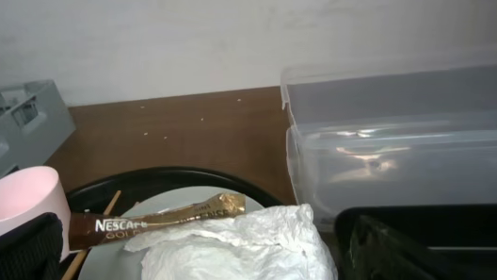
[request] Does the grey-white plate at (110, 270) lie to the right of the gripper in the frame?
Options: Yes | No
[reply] No
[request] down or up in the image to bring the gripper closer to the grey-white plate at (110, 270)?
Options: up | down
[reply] down
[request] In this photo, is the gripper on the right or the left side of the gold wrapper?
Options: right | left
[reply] right
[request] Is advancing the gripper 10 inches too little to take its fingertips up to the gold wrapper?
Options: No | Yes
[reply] No
